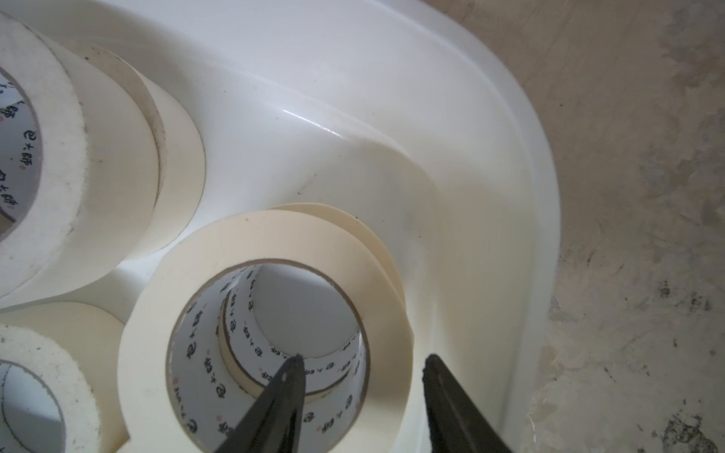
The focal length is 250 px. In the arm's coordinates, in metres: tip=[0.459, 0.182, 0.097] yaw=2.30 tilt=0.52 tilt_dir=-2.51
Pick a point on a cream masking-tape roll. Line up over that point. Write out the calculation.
Cream masking-tape roll: pixel (235, 242)
Going straight down, the gripper lands at: (361, 362)
Error right in the picture ≈ -0.051 m
Error up in the picture ≈ 0.045 m
Picture right, in the arm's axes = (cos(yaw), sin(yaw)) = (cos(2.30), sin(2.30)) = (-0.666, 0.746)
Picture up, in the arm's axes = (-sin(yaw), cos(yaw)) = (-0.746, -0.666)
Move = error right × picture right + error up × picture up = -0.051 × (-0.666, 0.746) + 0.045 × (-0.746, -0.666) = (0.000, -0.068) m
Target = tip + move = (0.459, 0.182) + (0.000, -0.068) = (0.459, 0.114) m
Length of the move = √(0.000² + (-0.068)²) = 0.068 m
Lined up before the move (within 0.02 m)? 0.068 ≥ 0.02, so no
